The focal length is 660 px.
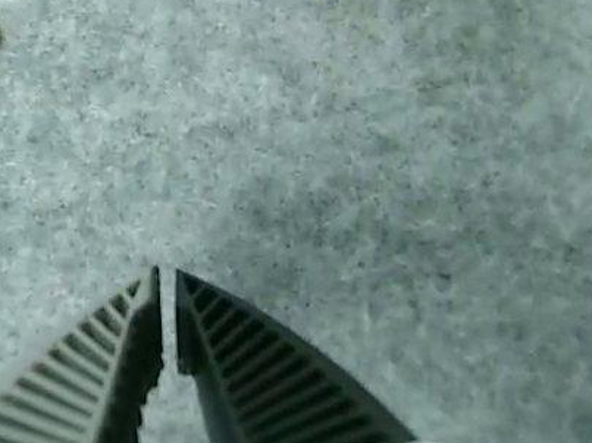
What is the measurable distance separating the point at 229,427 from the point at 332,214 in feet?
0.276

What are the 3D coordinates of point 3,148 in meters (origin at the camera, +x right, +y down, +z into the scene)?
(-0.074, -0.018, 0.161)

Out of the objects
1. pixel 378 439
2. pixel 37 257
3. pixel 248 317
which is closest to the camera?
pixel 378 439

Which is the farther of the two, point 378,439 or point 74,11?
point 74,11

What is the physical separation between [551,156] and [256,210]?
7.5cm

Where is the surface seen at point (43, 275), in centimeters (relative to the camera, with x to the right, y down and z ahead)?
(-6.2, 1.3, 16.1)

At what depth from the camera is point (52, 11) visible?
0.536 feet

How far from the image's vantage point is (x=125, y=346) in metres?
0.102

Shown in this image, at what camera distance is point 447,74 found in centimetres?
17.1

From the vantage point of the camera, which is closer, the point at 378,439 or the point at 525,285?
the point at 378,439

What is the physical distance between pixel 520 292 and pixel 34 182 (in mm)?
123

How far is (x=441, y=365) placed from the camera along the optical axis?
16.8 centimetres

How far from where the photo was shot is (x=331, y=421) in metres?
0.089

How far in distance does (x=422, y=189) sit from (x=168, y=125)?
0.216 ft

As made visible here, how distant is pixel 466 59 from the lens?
17.2 centimetres

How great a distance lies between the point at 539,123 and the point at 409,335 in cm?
6.2

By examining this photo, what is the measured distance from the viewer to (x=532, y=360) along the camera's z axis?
0.170m

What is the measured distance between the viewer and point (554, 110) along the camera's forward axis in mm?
173

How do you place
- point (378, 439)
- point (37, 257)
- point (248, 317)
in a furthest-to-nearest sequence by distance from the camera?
point (37, 257) > point (248, 317) > point (378, 439)

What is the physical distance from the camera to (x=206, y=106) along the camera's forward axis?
0.544ft

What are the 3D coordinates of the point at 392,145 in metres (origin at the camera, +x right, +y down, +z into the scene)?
(0.024, -0.019, 0.169)

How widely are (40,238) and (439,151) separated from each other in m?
0.102
